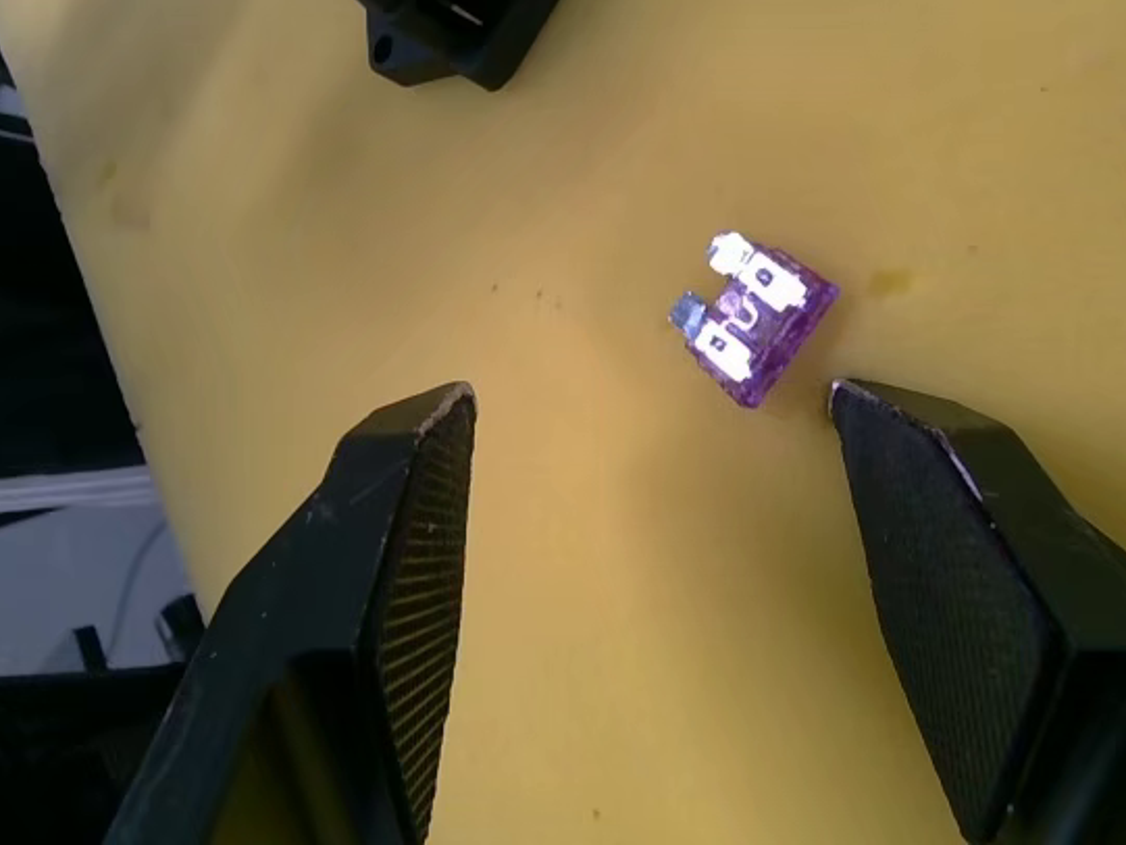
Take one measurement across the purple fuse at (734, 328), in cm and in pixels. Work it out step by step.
Actual span ≈ 1.8 cm
Opposite edges: (706, 371), (784, 255)
Span in pixels = √((784 - 706)² + (371 - 255)²) = 140 px
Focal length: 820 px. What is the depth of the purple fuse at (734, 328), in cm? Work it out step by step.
Distance = focal length · actual span / span in pixels = 820 · 1.8 / 140 = 10.5 cm
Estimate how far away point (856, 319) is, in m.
0.099
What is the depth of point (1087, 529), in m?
0.069
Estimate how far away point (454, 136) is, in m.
0.150
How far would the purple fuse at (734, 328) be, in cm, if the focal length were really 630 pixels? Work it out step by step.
Distance = focal length · actual span / span in pixels = 630 · 1.8 / 140 = 8.1 cm
